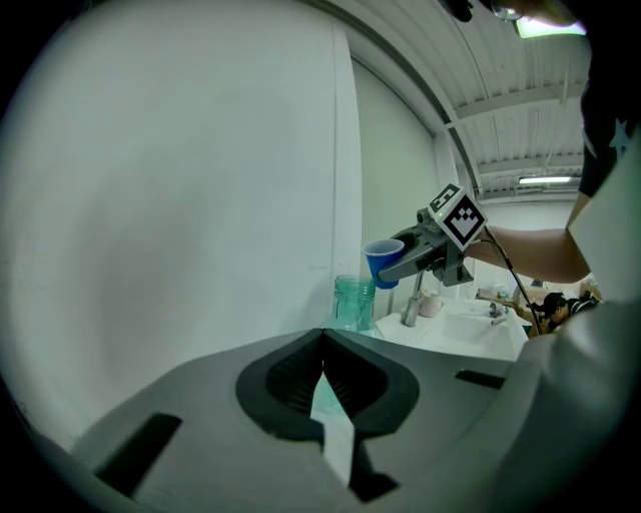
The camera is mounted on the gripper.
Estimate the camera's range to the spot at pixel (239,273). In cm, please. about 24.4 cm
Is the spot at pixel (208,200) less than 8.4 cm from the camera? nope
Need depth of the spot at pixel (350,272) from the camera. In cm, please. about 37.7 cm
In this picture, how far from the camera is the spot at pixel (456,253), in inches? about 7.0 in
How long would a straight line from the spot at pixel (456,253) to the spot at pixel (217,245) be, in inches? about 14.6 in
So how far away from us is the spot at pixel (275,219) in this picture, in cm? about 27.4 cm
